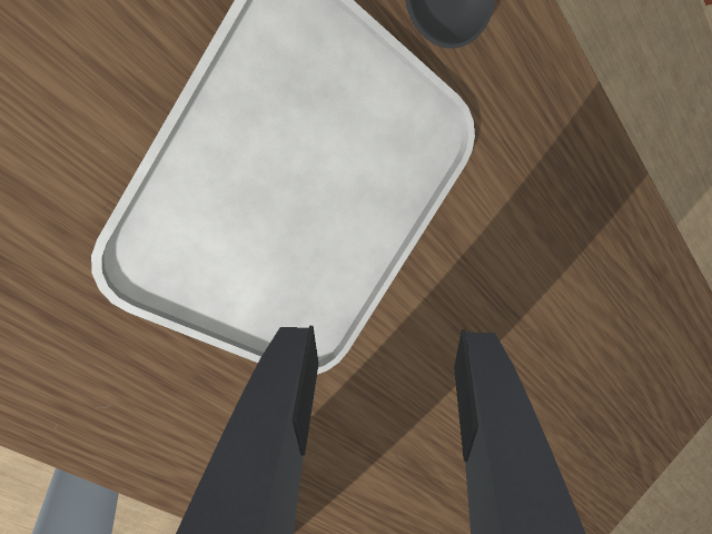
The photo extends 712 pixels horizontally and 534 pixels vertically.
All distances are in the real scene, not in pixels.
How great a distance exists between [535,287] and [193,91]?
388mm

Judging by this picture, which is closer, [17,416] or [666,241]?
[17,416]

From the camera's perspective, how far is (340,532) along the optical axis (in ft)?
1.702

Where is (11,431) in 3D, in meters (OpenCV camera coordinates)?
(-0.266, 0.127, 0.372)

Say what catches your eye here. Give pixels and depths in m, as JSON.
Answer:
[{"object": "tray", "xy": [285, 181], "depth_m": 0.378}]

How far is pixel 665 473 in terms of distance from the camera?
1964 millimetres

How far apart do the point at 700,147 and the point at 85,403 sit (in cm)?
177.3

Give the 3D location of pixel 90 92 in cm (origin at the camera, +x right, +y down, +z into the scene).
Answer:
(-17.9, -11.8, 32.1)

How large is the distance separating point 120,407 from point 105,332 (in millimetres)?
70

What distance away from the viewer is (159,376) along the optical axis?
1.302ft

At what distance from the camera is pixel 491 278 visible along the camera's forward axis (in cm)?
48.1

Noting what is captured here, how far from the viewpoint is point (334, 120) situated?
1.235ft

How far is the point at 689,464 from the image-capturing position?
6.591ft

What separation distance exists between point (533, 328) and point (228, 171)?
37.2 cm

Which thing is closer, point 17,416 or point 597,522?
point 17,416

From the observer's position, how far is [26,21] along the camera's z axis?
30.0 cm

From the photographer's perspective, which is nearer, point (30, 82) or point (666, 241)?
point (30, 82)

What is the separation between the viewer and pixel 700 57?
1.334 meters
